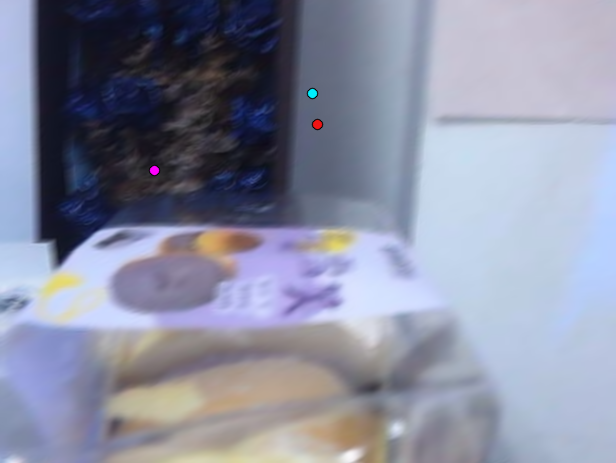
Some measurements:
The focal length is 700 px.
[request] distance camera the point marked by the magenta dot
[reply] I'd say 0.638 m.
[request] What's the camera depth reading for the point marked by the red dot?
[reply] That's 0.732 m.
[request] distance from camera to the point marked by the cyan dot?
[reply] Maybe 0.724 m.
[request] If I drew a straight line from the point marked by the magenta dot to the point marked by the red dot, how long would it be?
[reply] Somewhere around 0.185 m.
